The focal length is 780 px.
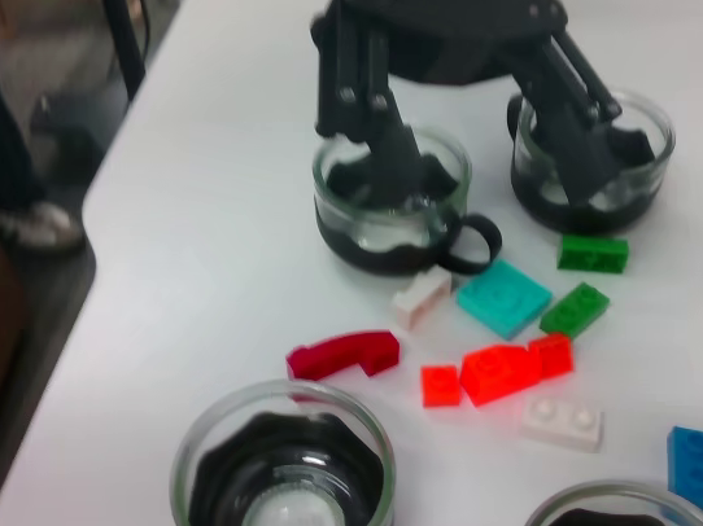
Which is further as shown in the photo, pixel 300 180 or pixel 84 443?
pixel 300 180

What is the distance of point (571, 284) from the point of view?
0.374 meters

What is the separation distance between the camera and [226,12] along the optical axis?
54.2cm

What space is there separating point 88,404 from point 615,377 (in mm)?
226

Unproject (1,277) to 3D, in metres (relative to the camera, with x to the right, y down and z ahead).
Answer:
(-0.520, 0.022, 1.187)

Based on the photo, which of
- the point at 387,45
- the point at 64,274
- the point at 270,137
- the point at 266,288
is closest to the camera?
the point at 387,45

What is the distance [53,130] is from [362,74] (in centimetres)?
130.8

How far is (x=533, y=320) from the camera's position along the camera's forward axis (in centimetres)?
35.8

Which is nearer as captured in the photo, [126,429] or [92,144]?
[126,429]

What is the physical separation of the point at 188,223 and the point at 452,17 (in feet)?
0.603

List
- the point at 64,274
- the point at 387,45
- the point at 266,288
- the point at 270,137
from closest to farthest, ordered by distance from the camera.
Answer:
the point at 387,45 → the point at 266,288 → the point at 270,137 → the point at 64,274

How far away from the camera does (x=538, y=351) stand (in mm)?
330

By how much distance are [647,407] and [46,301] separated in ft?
3.757

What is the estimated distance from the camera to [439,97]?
0.473 meters

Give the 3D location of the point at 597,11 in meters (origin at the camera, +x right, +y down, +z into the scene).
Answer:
(0.165, -0.170, 0.532)

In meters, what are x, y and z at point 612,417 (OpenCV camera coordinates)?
(0.108, 0.064, 0.326)

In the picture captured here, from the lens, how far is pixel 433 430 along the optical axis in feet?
1.062

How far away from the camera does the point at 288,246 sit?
395mm

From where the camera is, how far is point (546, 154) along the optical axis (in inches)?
14.45

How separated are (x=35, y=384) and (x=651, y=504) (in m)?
1.082

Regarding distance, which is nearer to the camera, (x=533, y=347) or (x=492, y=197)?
(x=533, y=347)

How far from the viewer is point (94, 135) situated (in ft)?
4.725

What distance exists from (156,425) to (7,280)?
3.222ft
